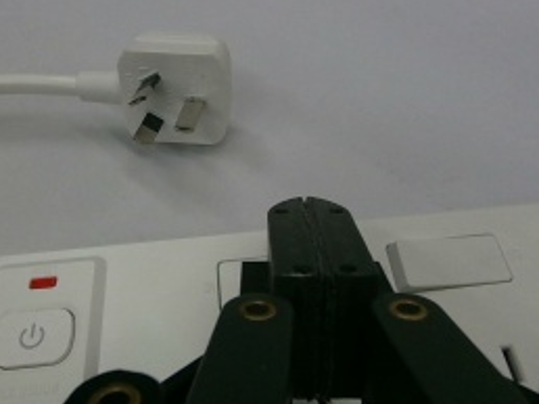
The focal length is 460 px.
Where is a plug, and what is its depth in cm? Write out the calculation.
Pixel: (174, 65)
Edges: (174, 34), (174, 141)
Apparent size = 141 - 34 = 107 px
Actual size ≈ 3.6 cm
Distance from the camera = focal length * actual size / apparent size = 460 * 3.6 / 107 = 15.5 cm
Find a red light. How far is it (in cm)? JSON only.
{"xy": [40, 283], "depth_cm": 11.3}
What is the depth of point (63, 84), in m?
0.161
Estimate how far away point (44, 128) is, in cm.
18.0
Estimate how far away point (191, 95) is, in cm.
15.5
